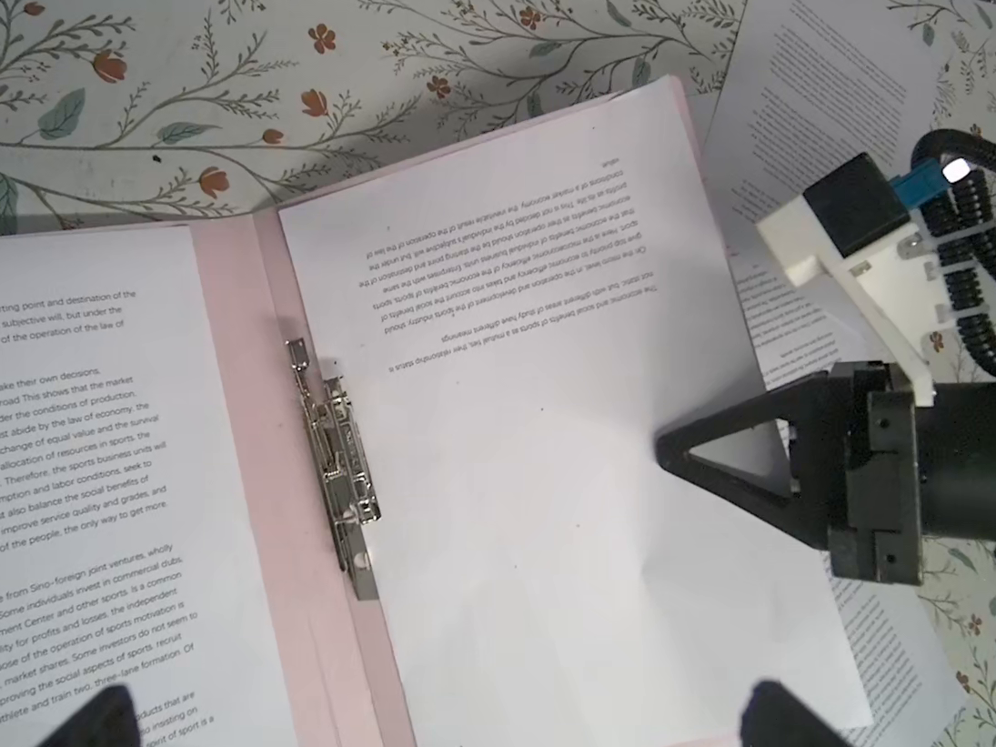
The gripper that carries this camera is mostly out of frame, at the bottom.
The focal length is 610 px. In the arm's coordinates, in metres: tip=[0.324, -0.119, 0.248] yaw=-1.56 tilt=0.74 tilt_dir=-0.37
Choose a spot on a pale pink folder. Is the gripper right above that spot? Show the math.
Pale pink folder: at (331, 631)
Spot straight below the gripper: (284, 574)
Offset right in the picture ≈ 0.025 m
Offset up in the picture ≈ -0.027 m
Picture right, in the arm's axes = (cos(yaw), sin(yaw)) = (cos(-1.56), sin(-1.56)) = (0.011, -1.000)
Picture up, in the arm's axes = (-sin(yaw), cos(yaw)) = (1.000, 0.011)
Move = offset right × picture right + offset up × picture up = 0.025 × (0.011, -1.000) + (-0.027) × (1.000, 0.011) = (-0.027, -0.025) m
New position = tip + move = (0.324, -0.119) + (-0.027, -0.025) = (0.297, -0.144) m
Distance to move = √((-0.027)² + (-0.025)²) = 0.037 m
Lined up (within 0.02 m)? 0.037 ≥ 0.02, so no
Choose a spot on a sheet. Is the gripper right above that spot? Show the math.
Sheet: at (513, 279)
Spot straight below the gripper: (284, 574)
Offset right in the picture ≈ 0.098 m
Offset up in the picture ≈ 0.133 m
Picture right, in the arm's axes = (cos(yaw), sin(yaw)) = (cos(-1.56), sin(-1.56)) = (0.011, -1.000)
Picture up, in the arm's axes = (-sin(yaw), cos(yaw)) = (1.000, 0.011)
Move = offset right × picture right + offset up × picture up = 0.098 × (0.011, -1.000) + 0.133 × (1.000, 0.011) = (0.134, -0.097) m
New position = tip + move = (0.324, -0.119) + (0.134, -0.097) = (0.458, -0.216) m
Distance to move = √(0.134² + (-0.097)²) = 0.165 m
Lined up (within 0.02 m)? 0.165 ≥ 0.02, so no
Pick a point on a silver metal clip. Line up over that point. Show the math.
Silver metal clip: at (337, 449)
Spot straight below the gripper: (284, 574)
Offset right in the picture ≈ 0.024 m
Offset up in the picture ≈ 0.058 m
Picture right, in the arm's axes = (cos(yaw), sin(yaw)) = (cos(-1.56), sin(-1.56)) = (0.011, -1.000)
Picture up, in the arm's axes = (-sin(yaw), cos(yaw)) = (1.000, 0.011)
Move = offset right × picture right + offset up × picture up = 0.024 × (0.011, -1.000) + 0.058 × (1.000, 0.011) = (0.058, -0.023) m
New position = tip + move = (0.324, -0.119) + (0.058, -0.023) = (0.382, -0.142) m
Distance to move = √(0.058² + (-0.023)²) = 0.062 m
Lined up already (within 0.02 m)? 0.062 ≥ 0.02, so no
